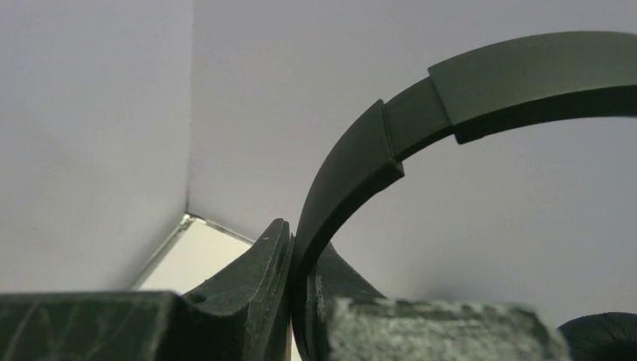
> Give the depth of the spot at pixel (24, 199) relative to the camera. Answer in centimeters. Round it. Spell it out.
thirty-nine centimetres
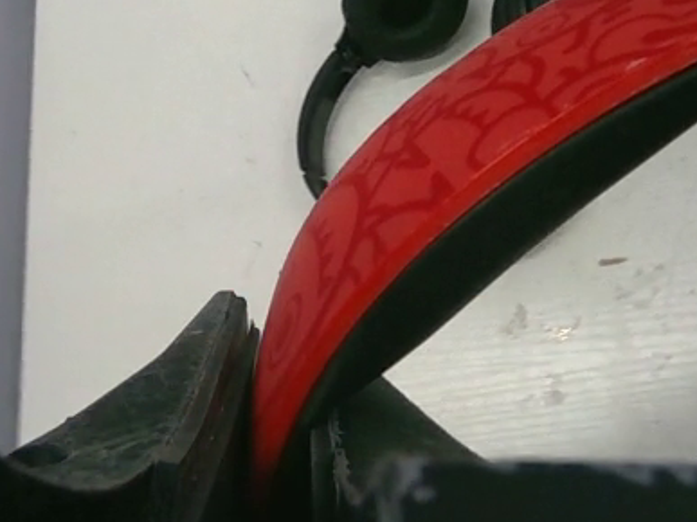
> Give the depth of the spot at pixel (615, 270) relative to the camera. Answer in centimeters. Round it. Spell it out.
thirty-nine centimetres
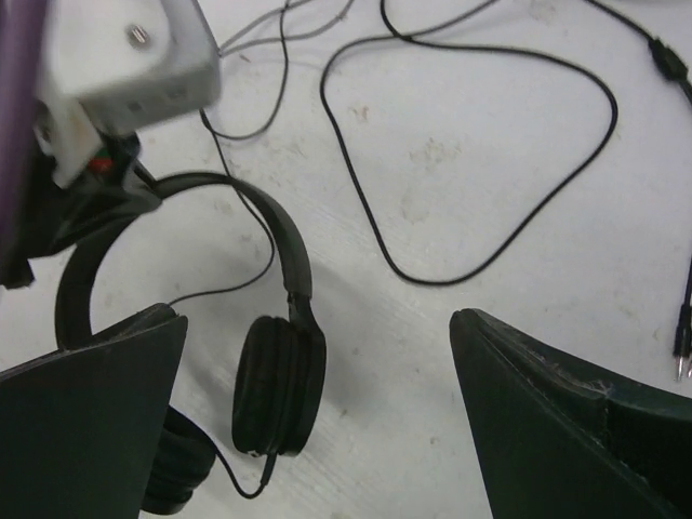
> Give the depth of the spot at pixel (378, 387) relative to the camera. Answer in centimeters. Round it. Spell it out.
thirty-two centimetres
